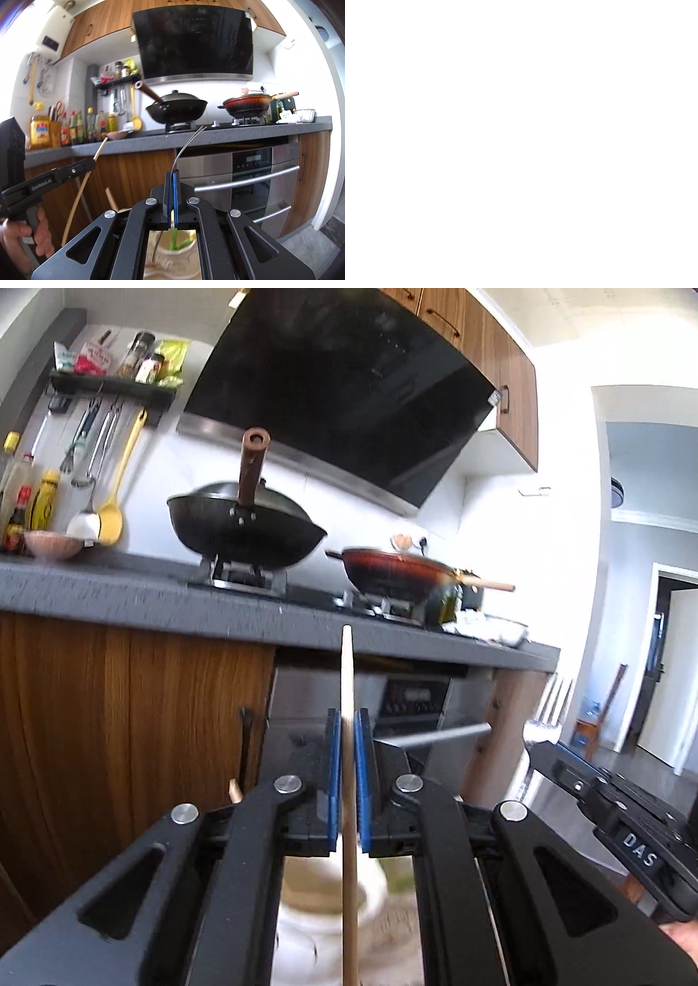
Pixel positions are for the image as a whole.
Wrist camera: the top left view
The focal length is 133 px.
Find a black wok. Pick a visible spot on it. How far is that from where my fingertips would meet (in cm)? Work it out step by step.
Where the fingertips would meet: at (173, 179), depth ~ 12.9 cm
Black wok: at (177, 107), depth ~ 62.1 cm
Ahead = object depth - fingertip depth = 62.1 - 12.9 = 49.2 cm
Right of the fingertips ~ 1.9 cm
Down from the fingertips ~ -20.2 cm
Total distance = sqrt(ahead**2 + right**2 + down**2) = sqrt(49.2**2 + 1.9**2 + (-20.2)**2) = 53.2 cm
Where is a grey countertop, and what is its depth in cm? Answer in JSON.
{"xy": [140, 140], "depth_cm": 43.0}
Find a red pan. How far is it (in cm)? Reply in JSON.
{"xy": [245, 106], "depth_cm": 61.8}
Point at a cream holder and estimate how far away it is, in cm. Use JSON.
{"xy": [172, 256], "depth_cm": 15.1}
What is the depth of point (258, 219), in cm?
41.5
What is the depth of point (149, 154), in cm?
46.1
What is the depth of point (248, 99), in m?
0.593
